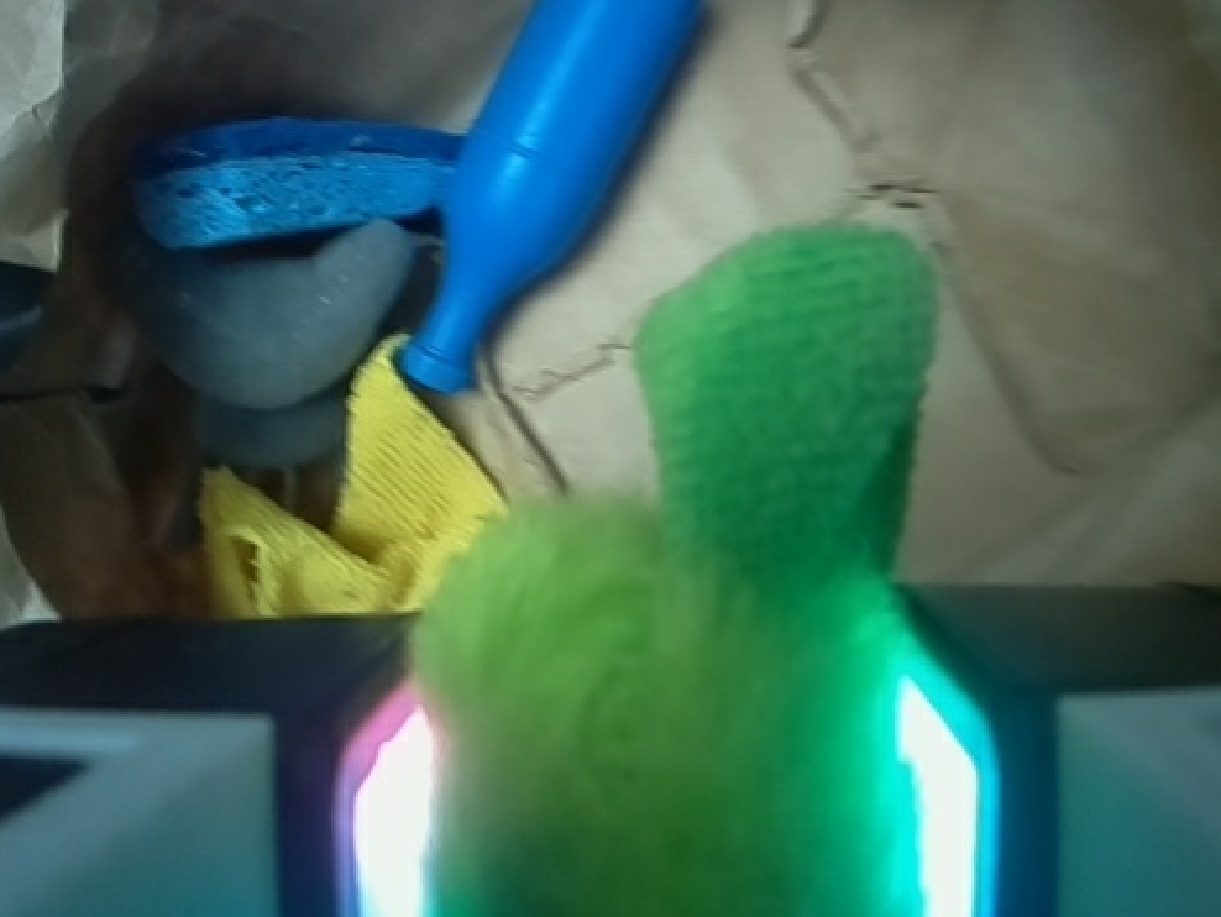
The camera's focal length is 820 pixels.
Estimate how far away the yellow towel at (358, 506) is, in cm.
17.1
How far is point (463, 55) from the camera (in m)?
0.19
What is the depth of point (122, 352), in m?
0.18
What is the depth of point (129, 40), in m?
0.12
